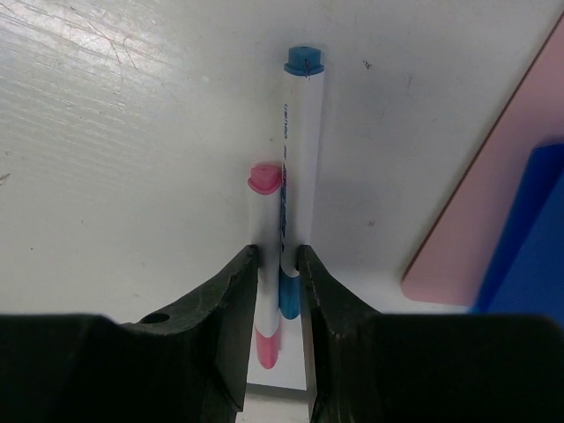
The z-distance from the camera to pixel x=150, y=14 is 10 cm.
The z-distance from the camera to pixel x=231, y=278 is 10 cm.
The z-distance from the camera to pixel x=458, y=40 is 11 cm.
